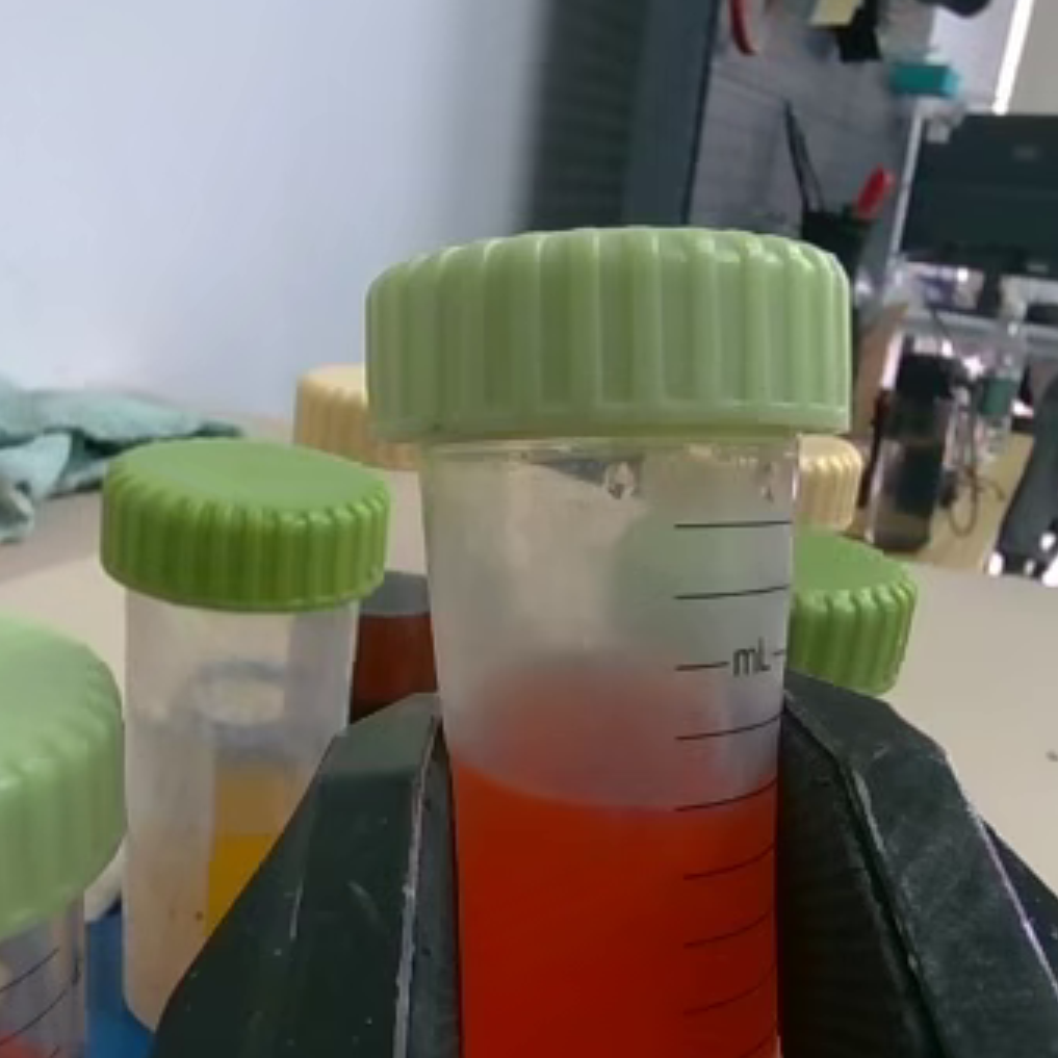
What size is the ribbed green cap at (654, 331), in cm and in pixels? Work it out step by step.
Real span ~ 3.2 cm
Edges: (368, 338), (846, 327)
Apparent span = sqrt((846 - 368)**2 + (338 - 327)**2) = 478 px
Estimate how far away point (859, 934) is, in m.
0.068
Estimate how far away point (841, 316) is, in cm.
8.2
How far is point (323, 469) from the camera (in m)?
0.159
